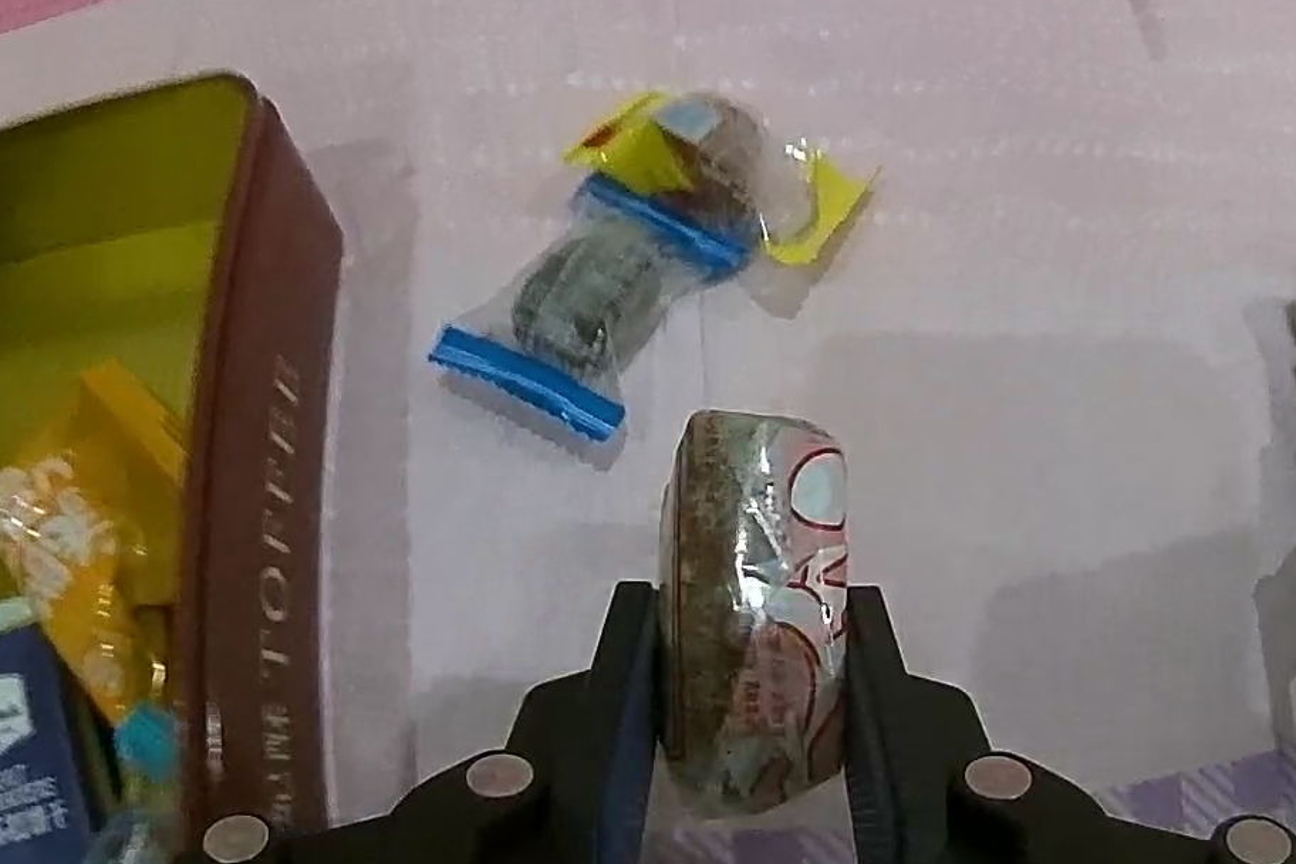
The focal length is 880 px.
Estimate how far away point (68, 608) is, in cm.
11.7
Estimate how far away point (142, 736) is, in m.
0.115
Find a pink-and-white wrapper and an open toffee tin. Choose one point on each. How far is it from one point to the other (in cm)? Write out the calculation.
Pink-and-white wrapper: at (758, 607), depth ≈ 10.4 cm
Open toffee tin: at (286, 415), depth ≈ 14.9 cm
Gap across the image ≈ 9.1 cm
Depth gap = 14.9 − 10.4 = 4.5 cm
Total distance = √(gap across the image² + depth gap²) = √(9.1² + 4.5²) = 10.2 cm
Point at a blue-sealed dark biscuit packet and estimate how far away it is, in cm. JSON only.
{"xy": [584, 309], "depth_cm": 16.1}
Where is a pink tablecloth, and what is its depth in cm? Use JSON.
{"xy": [1025, 216], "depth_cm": 19.8}
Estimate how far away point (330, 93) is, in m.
0.208
